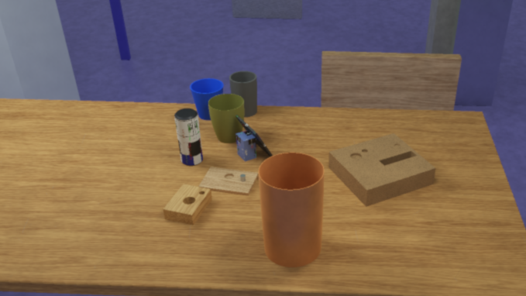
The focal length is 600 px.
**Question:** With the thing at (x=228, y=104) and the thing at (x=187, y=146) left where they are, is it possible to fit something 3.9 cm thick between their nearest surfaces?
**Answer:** yes

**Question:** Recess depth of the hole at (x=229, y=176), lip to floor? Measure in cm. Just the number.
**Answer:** 0.7

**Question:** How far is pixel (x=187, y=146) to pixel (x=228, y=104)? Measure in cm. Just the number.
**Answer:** 19.3

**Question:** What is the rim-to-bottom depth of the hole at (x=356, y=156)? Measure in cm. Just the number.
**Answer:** 0.7

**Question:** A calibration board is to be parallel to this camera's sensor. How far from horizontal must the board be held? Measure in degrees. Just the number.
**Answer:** 57

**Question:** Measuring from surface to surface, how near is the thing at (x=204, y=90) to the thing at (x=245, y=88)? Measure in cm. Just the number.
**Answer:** 1.7

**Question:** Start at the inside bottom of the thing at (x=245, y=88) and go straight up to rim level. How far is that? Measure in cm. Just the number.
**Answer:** 10.0

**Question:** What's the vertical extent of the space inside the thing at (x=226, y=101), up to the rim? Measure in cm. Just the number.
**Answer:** 10.0

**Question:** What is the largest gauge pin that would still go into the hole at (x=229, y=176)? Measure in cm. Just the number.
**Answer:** 2.3

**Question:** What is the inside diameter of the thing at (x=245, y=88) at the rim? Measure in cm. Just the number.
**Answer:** 6.5

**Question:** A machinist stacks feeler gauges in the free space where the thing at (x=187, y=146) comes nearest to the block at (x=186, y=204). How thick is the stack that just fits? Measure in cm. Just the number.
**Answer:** 10.7

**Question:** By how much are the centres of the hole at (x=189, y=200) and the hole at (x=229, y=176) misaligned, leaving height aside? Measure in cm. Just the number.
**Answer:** 13.8

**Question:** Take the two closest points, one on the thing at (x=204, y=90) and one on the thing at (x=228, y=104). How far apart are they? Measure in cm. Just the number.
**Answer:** 4.7

